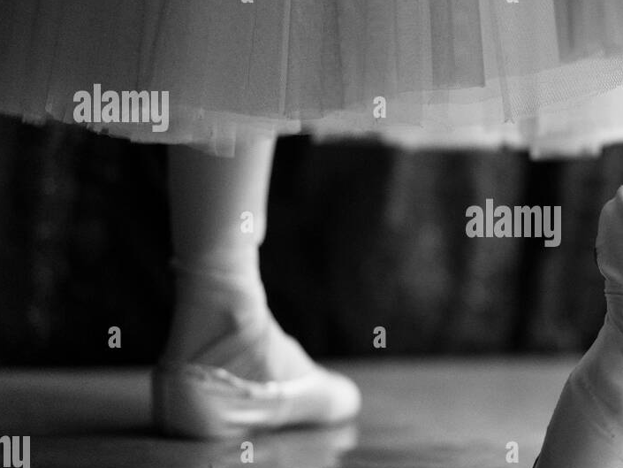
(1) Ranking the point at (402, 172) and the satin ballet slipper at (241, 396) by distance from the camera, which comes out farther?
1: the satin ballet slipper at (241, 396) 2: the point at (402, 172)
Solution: 2
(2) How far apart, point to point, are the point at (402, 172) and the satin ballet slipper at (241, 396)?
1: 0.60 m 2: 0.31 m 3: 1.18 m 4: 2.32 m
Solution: 1
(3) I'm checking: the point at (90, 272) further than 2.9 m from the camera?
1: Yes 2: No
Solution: 2
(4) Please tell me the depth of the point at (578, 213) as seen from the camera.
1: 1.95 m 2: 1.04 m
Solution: 1
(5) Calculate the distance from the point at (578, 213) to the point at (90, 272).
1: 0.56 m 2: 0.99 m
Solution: 1
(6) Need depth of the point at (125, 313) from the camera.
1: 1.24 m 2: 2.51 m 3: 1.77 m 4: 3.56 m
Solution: 3
